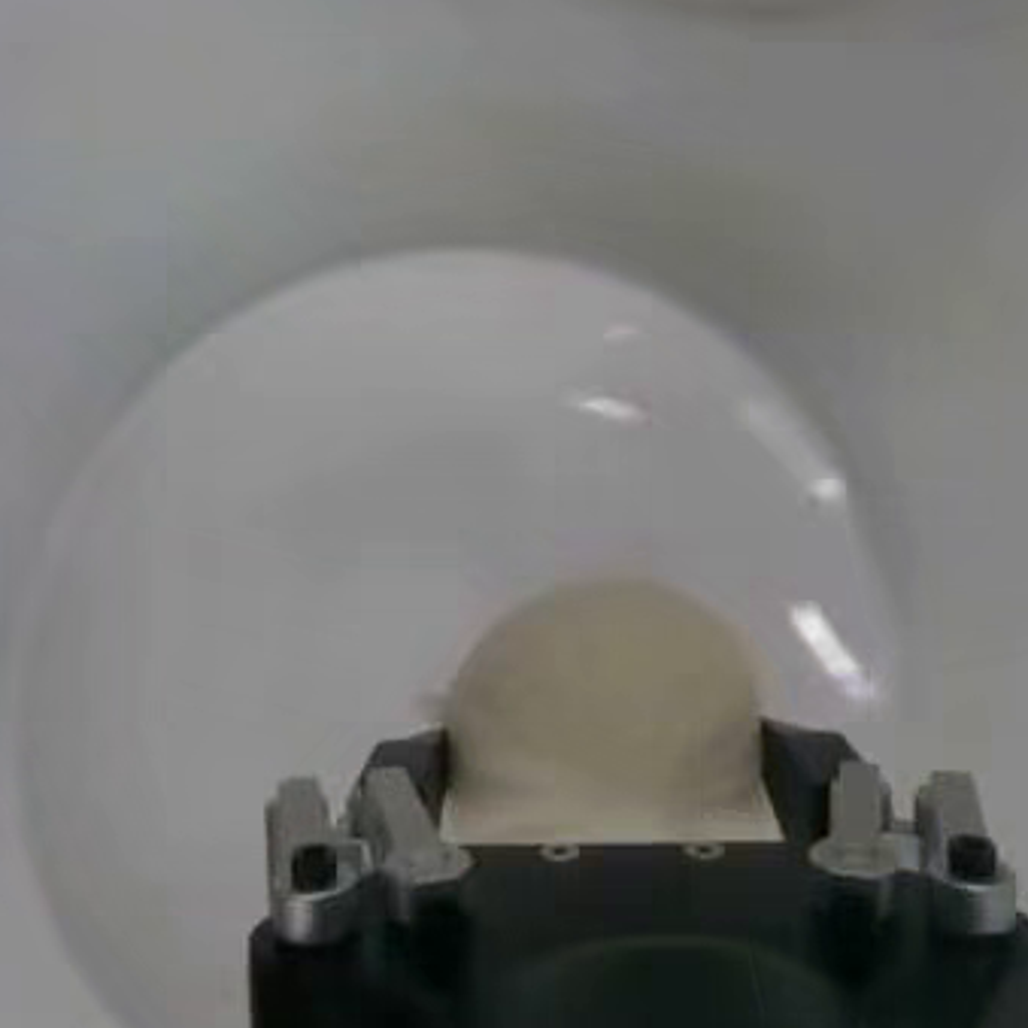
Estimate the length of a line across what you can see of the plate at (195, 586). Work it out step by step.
Physical span ≈ 29.2 cm
Edges: (28, 787), (795, 416)
Apparent span = √((795 - 28)² + (787 - 416)²) = 852 px
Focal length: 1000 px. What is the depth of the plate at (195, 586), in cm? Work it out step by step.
Depth = focal length × physical span / apparent span = 1000 × 29.2 / 852 = 34.3 cm
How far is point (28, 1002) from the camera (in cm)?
33.0
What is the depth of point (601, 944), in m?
0.137
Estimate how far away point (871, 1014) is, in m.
0.135
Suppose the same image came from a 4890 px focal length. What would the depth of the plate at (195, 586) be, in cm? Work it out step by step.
Depth = focal length × physical span / apparent span = 4890 × 29.2 / 852 = 167.6 cm
